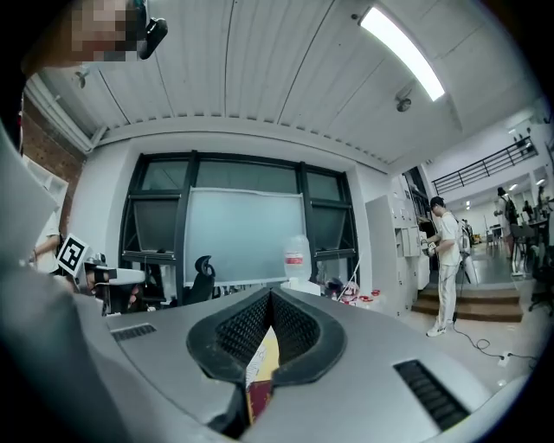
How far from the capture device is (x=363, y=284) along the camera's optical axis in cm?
177.4

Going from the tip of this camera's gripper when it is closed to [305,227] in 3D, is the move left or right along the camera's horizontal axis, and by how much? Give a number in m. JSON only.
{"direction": "right", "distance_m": 0.444}

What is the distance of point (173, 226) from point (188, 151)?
1104 mm

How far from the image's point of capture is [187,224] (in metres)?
1.480

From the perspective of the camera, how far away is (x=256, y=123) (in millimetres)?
1536

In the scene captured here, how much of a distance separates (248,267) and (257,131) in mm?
1806

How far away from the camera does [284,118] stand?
4.972 ft

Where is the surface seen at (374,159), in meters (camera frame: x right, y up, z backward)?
(2.020, 1.293, -2.148)

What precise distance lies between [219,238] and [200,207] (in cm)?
48.5

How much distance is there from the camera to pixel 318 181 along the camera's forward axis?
7.458 feet

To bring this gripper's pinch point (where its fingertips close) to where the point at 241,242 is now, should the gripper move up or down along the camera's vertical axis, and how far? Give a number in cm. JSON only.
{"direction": "down", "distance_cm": 19.6}

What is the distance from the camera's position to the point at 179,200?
143.1cm

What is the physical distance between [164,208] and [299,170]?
6.862 ft

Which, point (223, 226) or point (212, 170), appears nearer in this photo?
point (223, 226)

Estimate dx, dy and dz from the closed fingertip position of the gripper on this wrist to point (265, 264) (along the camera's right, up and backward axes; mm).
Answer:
(-117, -484, -1562)

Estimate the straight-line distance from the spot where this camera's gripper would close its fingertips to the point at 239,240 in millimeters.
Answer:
1604

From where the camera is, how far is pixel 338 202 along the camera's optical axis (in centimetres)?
206.9

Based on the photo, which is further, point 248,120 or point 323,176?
point 323,176

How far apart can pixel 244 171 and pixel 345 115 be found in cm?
167.9

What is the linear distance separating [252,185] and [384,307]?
8.590 ft

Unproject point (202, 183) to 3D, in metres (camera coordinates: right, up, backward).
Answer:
(-1.037, 0.568, -1.724)

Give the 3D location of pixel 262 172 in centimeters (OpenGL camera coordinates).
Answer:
(-19.3, 80.2, -200.2)

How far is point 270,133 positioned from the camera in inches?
62.91

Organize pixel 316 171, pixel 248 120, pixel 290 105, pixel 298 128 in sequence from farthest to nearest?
pixel 316 171 > pixel 298 128 > pixel 248 120 > pixel 290 105

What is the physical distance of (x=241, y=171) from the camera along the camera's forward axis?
75.12 inches

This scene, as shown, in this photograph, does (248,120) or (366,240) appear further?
(366,240)

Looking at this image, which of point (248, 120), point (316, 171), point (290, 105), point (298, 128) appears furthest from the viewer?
point (316, 171)
